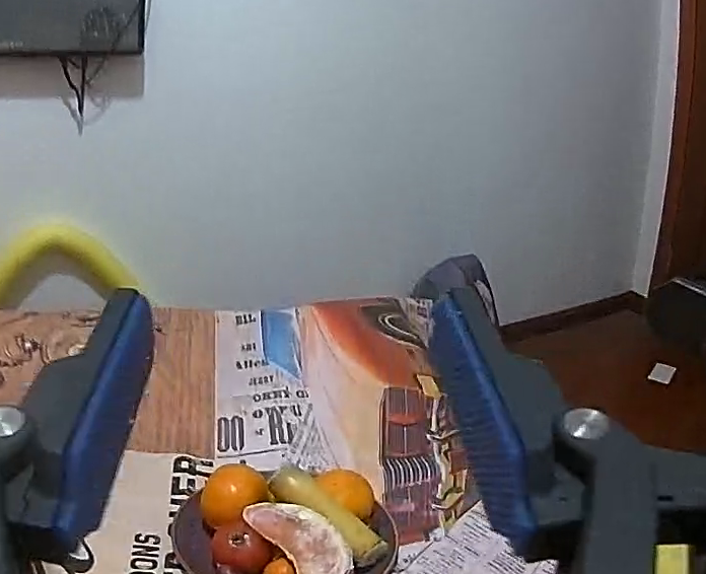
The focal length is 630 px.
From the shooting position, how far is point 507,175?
1911mm

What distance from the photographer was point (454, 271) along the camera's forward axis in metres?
1.740

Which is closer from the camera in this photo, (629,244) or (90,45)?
(90,45)

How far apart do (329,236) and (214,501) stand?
1242 millimetres

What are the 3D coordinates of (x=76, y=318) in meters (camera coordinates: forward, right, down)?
(0.779, -0.365, 0.055)

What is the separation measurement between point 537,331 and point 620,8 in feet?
3.912

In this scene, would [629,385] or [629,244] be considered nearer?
[629,385]

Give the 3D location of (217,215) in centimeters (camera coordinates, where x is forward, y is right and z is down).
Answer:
(154.6, -34.1, -17.7)

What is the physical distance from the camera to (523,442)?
0.270 feet

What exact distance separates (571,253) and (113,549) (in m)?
1.987

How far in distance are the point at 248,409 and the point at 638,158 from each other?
199.9cm

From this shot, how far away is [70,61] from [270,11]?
1.662 ft

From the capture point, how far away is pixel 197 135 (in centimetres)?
145.0

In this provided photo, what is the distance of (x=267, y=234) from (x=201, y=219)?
0.184m

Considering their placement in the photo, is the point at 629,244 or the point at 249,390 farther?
the point at 629,244

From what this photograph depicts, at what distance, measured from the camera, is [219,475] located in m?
0.524

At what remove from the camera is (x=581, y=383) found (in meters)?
1.950

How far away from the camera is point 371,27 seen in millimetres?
1540

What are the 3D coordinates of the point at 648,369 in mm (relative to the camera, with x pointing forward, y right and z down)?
(2005, 1024, 333)

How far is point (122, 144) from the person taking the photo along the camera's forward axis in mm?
1379

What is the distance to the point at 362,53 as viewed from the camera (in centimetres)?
155.4

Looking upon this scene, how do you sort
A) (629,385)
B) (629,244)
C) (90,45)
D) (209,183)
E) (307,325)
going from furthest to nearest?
1. (629,244)
2. (629,385)
3. (209,183)
4. (90,45)
5. (307,325)

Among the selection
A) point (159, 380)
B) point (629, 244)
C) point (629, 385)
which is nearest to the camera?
point (159, 380)
